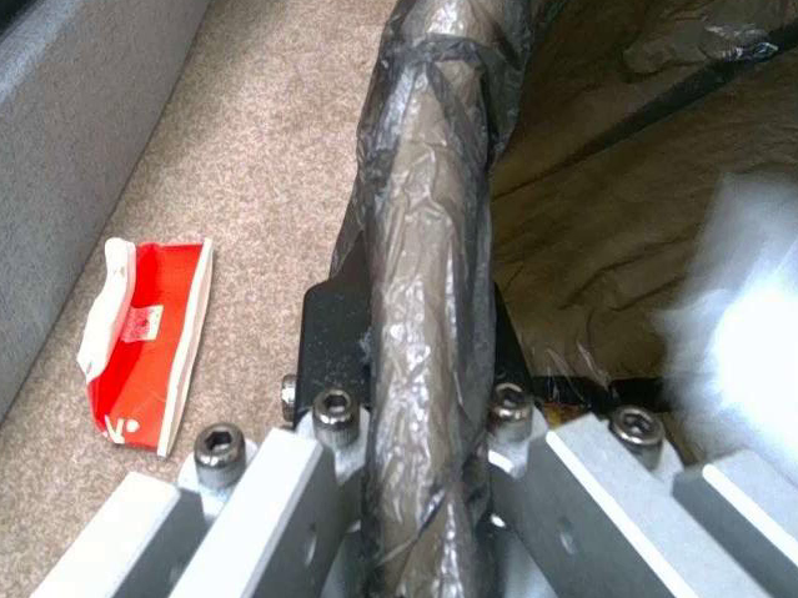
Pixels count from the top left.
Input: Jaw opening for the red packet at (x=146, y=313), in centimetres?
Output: Roughly 9.9 cm.
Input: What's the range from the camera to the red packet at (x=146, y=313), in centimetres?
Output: Roughly 55.2 cm.
